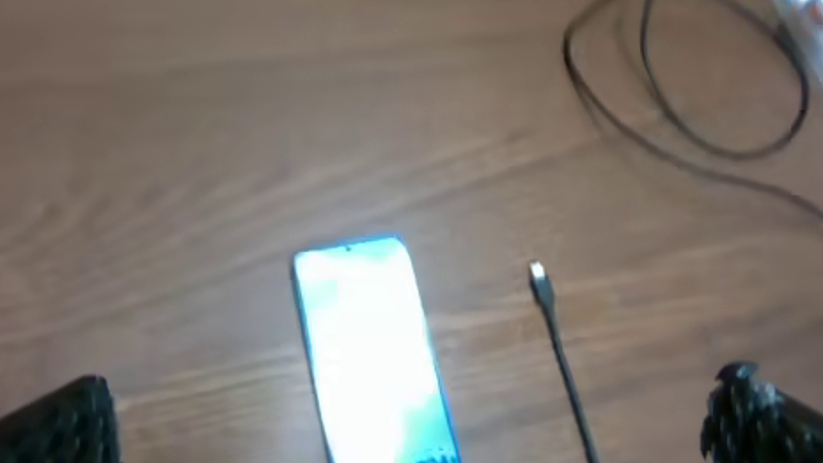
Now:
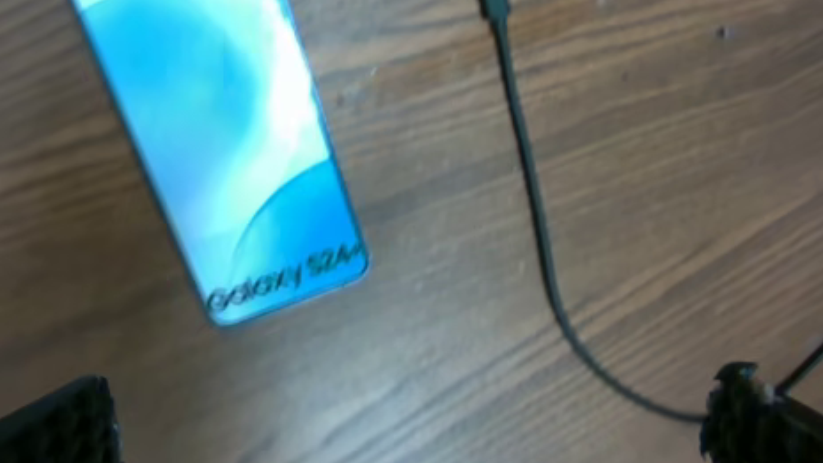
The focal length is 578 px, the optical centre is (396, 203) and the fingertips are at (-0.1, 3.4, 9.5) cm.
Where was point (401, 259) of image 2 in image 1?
out of view
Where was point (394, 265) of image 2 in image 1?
out of view
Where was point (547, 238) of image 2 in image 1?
out of view
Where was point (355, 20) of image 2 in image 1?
[452, 299]
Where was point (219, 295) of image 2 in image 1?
out of view
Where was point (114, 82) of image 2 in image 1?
[307, 324]
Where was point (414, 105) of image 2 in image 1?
[493, 358]
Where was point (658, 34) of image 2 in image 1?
[658, 325]
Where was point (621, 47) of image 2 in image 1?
[633, 331]
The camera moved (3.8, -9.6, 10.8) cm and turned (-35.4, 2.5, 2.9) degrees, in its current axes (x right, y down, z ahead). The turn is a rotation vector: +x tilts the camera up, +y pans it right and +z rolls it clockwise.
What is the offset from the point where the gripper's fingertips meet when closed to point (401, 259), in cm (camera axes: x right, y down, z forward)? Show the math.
In image 1: out of view, so can't triangulate
Estimated depth ≈ 27.7 cm
Right of the camera = (x − centre x) × depth / focal length = (401 − 396) × 27.7 / 578 = 0.2 cm
Down from the camera = (y − centre y) × depth / focal length = (259 − 203) × 27.7 / 578 = 2.7 cm
Offset = (right, down, depth) − fingertips = (0.2, 2.7, 27.7) − (-0.1, 3.4, 9.5) = (0.3, -0.7, 18.2) cm
Would closing now pinch that exact spot? no
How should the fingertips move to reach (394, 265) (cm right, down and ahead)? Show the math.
In image 1: out of view, so can't triangulate
Estimated depth ≈ 27.6 cm
Right of the camera = (x − centre x) × depth / focal length = (394 − 396) × 27.6 / 578 = -0.1 cm
Down from the camera = (y − centre y) × depth / focal length = (265 − 203) × 27.6 / 578 = 3.0 cm
Offset = (right, down, depth) − fingertips = (-0.1, 3.0, 27.6) − (-0.1, 3.4, 9.5) = (0.0, -0.4, 18.1) cm
Would closing now pinch that exact spot? no
